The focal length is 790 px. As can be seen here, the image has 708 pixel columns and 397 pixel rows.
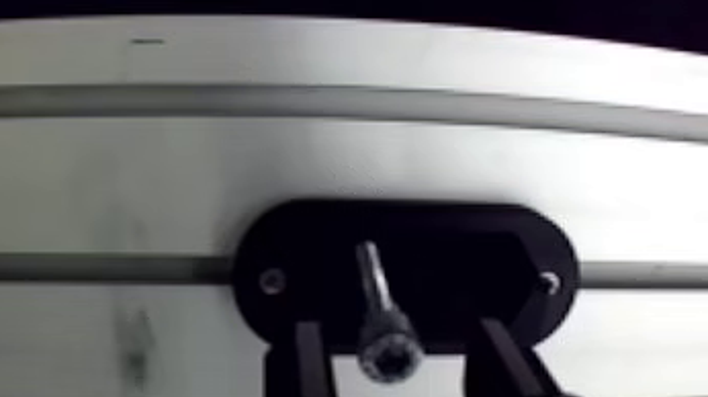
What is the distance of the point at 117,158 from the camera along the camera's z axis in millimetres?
217

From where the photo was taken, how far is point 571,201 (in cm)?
23.9

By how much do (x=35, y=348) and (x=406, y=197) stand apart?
12.2 centimetres

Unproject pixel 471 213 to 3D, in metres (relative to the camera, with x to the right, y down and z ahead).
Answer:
(0.034, 0.004, 0.228)

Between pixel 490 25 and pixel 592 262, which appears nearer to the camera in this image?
pixel 490 25

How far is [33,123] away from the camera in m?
0.212

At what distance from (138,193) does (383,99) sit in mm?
76

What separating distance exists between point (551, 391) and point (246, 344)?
0.112m

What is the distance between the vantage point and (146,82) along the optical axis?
8.48 inches

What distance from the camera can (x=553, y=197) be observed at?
0.238m

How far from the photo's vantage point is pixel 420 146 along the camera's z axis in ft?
0.752

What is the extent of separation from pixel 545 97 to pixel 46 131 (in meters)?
0.147

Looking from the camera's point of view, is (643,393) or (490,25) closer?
(490,25)

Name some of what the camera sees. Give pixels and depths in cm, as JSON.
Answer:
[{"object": "black oval holder", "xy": [516, 250], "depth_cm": 23.0}]

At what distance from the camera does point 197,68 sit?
0.708 ft

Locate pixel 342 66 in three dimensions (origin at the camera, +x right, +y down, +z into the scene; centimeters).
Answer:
(-0.3, -3.7, 22.1)

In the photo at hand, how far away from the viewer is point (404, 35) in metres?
0.223

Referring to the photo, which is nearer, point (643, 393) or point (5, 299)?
point (5, 299)
